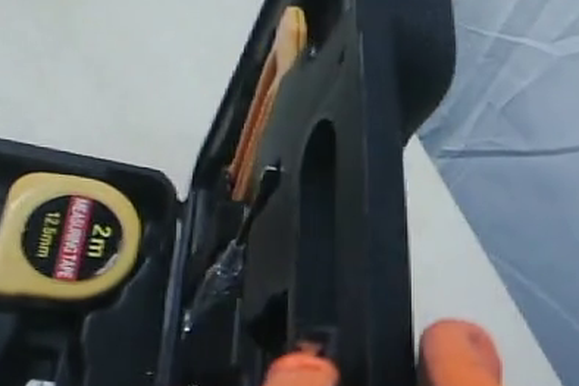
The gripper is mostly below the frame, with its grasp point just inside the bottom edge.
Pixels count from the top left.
the tape measure @ <66, 245> approach depth from the gripper tips: 18.0 cm
the tape measure @ <66, 245> left or right of hand: left
